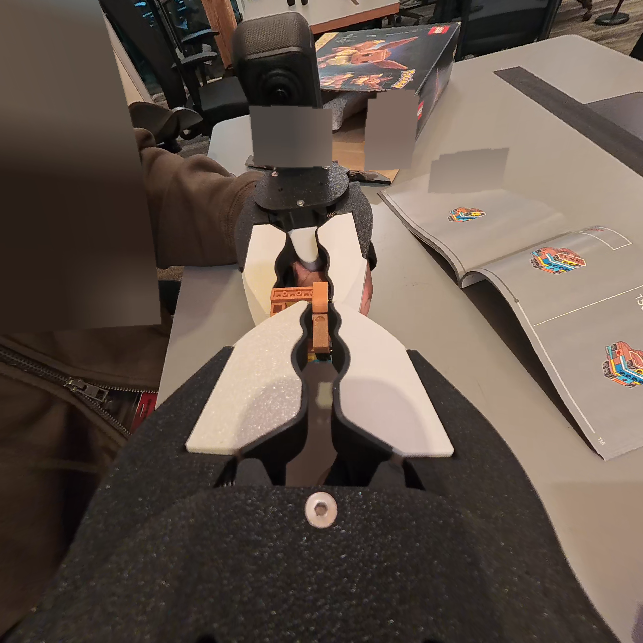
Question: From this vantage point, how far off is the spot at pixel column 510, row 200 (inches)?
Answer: About 12.3 inches

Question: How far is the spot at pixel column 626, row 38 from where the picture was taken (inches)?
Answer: About 88.6 inches

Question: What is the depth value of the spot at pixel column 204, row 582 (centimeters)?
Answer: About 4.1 centimeters

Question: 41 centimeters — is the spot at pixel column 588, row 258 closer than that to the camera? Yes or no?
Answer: Yes

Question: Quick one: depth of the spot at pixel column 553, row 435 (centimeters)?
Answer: About 19.8 centimeters

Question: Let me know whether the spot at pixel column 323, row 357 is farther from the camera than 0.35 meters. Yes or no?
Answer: No

